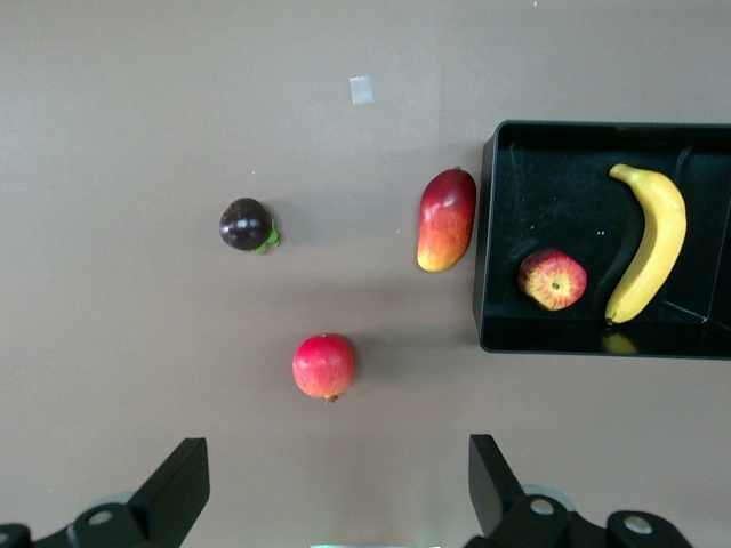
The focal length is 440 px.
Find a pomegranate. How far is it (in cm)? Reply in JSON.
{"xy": [326, 365], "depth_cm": 52.1}
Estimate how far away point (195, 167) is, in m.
0.545
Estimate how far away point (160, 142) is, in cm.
54.0
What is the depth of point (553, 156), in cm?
52.3
